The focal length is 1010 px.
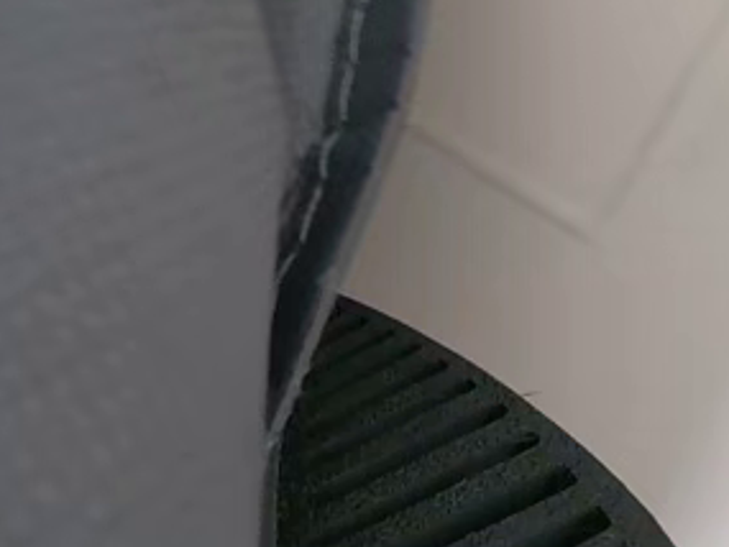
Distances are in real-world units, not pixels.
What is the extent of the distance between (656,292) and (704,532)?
0.104 ft

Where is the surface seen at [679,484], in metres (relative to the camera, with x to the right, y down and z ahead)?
(0.041, 0.028, 0.135)

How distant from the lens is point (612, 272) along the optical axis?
0.468ft

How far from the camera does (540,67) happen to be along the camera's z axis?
152mm

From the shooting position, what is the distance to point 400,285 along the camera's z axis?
0.545 feet

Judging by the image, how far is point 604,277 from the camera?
0.144 meters

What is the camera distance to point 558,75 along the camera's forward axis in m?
0.151

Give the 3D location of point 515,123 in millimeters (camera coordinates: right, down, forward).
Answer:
(23, -23, 154)

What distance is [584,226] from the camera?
0.146 m

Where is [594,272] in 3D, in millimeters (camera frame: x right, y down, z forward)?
(32, 0, 144)

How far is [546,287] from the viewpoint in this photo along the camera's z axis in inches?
5.87

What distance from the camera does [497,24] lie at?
15.8cm

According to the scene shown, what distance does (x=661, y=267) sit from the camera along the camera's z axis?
139 millimetres
